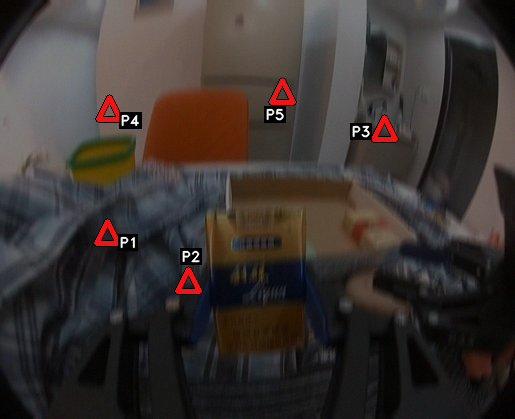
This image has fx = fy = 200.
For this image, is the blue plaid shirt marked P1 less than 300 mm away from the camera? yes
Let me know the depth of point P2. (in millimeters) approx. 171 mm
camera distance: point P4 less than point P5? no
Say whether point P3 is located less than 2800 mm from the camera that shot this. yes
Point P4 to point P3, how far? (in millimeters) approx. 2149 mm
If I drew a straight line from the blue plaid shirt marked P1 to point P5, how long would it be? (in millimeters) approx. 1049 mm
